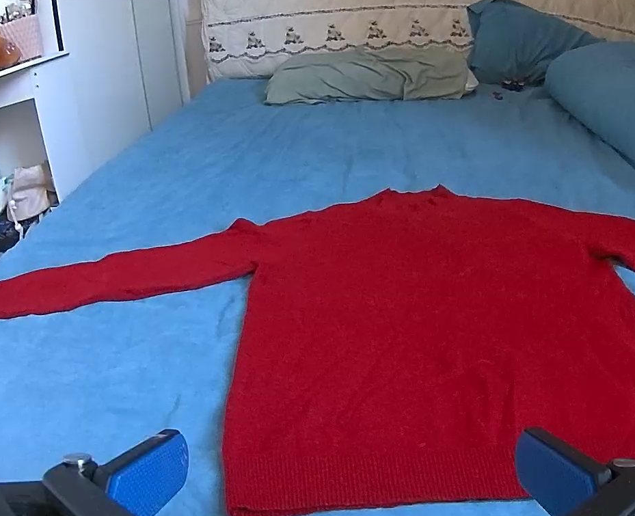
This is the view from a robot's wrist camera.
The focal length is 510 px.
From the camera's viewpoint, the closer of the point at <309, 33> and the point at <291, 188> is the point at <291, 188>.
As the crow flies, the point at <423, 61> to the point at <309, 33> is 0.520 m.
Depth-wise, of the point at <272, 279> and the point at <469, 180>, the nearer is the point at <272, 279>.
